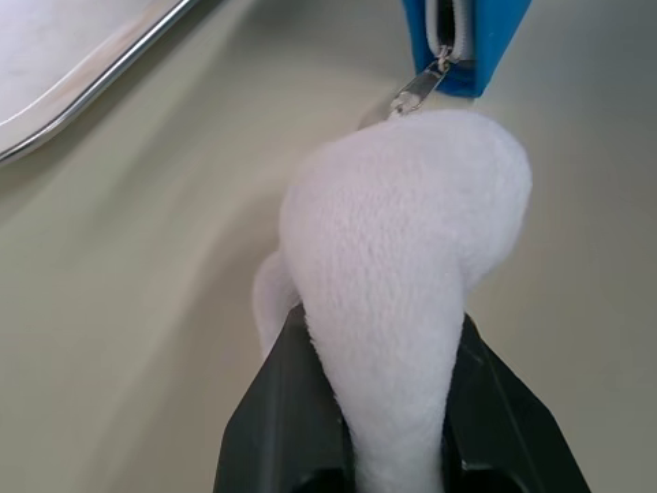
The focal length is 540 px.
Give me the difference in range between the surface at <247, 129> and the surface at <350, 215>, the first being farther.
8.6cm
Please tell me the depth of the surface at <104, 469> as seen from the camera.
10.4cm
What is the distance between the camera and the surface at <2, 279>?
13.1cm
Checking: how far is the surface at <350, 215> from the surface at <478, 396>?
2.7cm
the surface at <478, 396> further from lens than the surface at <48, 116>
No
